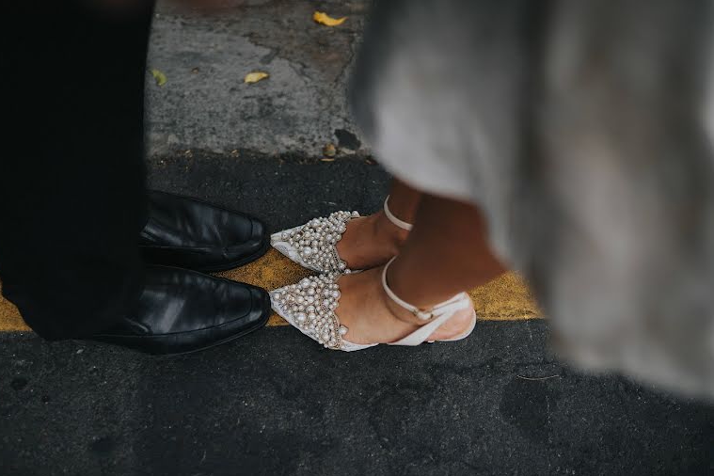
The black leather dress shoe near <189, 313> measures ten centimetres across.
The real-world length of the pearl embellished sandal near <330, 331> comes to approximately twenty-four centimetres.
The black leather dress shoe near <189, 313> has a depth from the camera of eighty centimetres.
